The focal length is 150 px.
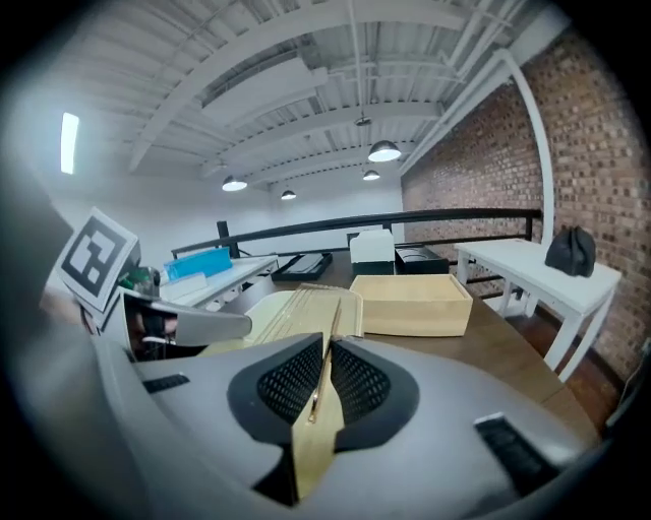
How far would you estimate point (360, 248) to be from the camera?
0.51 metres

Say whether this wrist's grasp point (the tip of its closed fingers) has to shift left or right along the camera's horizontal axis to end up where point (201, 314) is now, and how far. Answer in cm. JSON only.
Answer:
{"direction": "left", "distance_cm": 10.4}

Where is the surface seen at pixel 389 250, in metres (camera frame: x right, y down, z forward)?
(0.200, -0.028, 0.474)

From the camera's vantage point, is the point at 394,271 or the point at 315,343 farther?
the point at 394,271

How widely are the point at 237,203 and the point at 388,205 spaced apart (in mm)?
5407

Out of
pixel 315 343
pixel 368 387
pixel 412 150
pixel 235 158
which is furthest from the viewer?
pixel 412 150

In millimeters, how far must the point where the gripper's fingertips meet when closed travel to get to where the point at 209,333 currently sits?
104

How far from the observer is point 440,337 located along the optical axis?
24.5 centimetres

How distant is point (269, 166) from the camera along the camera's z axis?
4.55 m

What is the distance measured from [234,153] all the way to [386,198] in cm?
501.0

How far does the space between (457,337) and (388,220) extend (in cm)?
93.5

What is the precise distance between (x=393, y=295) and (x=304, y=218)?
603.4cm

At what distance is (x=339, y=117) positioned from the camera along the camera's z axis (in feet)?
7.49

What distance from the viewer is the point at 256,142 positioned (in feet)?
9.15

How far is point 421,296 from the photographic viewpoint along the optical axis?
0.927 feet

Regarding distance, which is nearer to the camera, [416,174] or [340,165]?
[416,174]

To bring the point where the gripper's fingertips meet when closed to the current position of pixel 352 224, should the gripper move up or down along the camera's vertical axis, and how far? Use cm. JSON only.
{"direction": "up", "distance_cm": 30.4}

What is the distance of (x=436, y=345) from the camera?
0.752 feet

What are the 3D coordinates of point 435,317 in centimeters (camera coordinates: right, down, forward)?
(19.8, 10.6, 23.6)

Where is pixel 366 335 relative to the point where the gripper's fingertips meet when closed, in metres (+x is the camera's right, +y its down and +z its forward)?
(0.092, 0.111, 0.196)

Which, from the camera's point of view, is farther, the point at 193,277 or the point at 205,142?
the point at 205,142

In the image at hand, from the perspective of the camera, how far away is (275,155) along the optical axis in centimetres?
390.3

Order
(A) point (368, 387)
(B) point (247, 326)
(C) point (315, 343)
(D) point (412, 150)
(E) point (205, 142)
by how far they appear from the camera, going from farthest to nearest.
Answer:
(D) point (412, 150) > (E) point (205, 142) > (B) point (247, 326) > (C) point (315, 343) > (A) point (368, 387)

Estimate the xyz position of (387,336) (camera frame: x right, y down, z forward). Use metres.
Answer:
(0.124, 0.161, 0.287)

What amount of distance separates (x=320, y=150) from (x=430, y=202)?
3.43 meters

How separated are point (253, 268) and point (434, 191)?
13.070ft

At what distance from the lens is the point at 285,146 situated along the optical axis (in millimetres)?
3483
